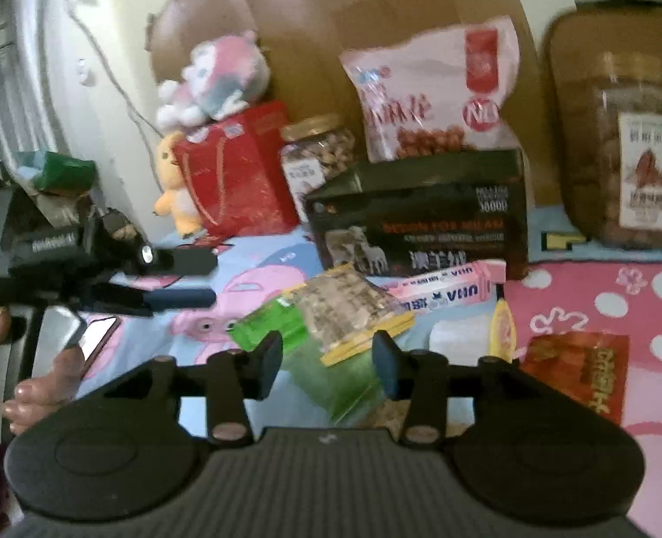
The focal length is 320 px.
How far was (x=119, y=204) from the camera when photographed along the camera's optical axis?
0.76 meters

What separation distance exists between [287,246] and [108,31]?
84.4 centimetres

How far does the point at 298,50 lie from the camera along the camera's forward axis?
0.43 metres

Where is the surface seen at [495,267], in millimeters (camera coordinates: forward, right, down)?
(220, 122, -1)

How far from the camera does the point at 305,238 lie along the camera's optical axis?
0.44 meters

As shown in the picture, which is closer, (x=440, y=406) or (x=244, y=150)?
(x=440, y=406)

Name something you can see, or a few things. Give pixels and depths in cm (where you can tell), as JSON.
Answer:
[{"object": "jelly cup", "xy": [465, 338]}, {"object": "red packet", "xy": [579, 373], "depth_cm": 12.7}, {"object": "nut packet", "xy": [347, 308], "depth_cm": 20.8}, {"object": "pink candy bar", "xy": [448, 286], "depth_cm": 22.2}, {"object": "dark box", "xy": [422, 216], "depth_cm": 24.6}]

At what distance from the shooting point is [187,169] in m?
0.50

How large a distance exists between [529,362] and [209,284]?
360 mm

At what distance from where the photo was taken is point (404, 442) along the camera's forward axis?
0.183 feet

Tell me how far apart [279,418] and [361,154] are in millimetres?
359

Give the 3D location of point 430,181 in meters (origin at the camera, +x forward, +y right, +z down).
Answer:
(0.240, 0.078, -0.068)

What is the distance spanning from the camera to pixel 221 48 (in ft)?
1.31

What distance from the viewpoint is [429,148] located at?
1.121ft

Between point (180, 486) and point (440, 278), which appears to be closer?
point (180, 486)

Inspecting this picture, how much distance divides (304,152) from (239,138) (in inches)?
4.09

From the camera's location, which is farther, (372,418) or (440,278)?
(440,278)

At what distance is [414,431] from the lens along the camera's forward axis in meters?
0.06
